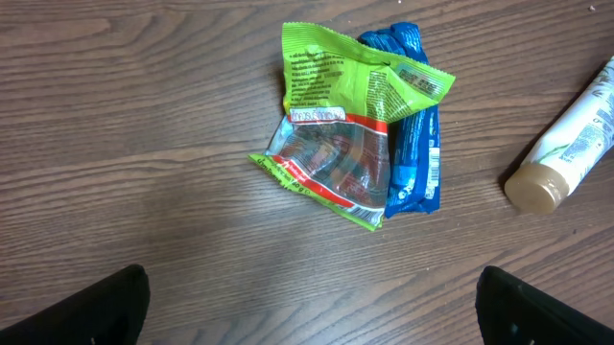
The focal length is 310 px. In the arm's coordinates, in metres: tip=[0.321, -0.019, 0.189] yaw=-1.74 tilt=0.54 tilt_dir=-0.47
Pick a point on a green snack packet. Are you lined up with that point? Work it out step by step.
Green snack packet: pixel (359, 86)
Going straight down, the gripper lands at: (269, 220)
Error right in the picture ≈ 0.064 m
Error up in the picture ≈ 0.111 m
Picture right, in the arm's axes = (cos(yaw), sin(yaw)) = (cos(-1.74), sin(-1.74)) = (-0.168, -0.986)
Picture up, in the arm's axes = (-sin(yaw), cos(yaw)) = (0.986, -0.168)
Move = error right * picture right + error up * picture up = 0.064 * (-0.168, -0.986) + 0.111 * (0.986, -0.168) = (0.099, -0.082) m
Goal = tip + move = (0.321, -0.019) + (0.099, -0.082) = (0.420, -0.101) m
Length of the move = sqrt(0.099^2 + (-0.082)^2) = 0.129 m
Lined up (within 0.02 m)? 0.129 >= 0.02, so no
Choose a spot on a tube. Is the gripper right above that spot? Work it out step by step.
Tube: pixel (574, 144)
Going straight down, the gripper lands at: (269, 220)
Error right in the picture ≈ 0.299 m
Error up in the picture ≈ 0.077 m
Picture right, in the arm's axes = (cos(yaw), sin(yaw)) = (cos(-1.74), sin(-1.74)) = (-0.168, -0.986)
Picture up, in the arm's axes = (-sin(yaw), cos(yaw)) = (0.986, -0.168)
Move = error right * picture right + error up * picture up = 0.299 * (-0.168, -0.986) + 0.077 * (0.986, -0.168) = (0.026, -0.308) m
Goal = tip + move = (0.321, -0.019) + (0.026, -0.308) = (0.347, -0.327) m
Length of the move = sqrt(0.026^2 + (-0.308)^2) = 0.309 m
Lined up (within 0.02 m)? 0.309 >= 0.02, so no
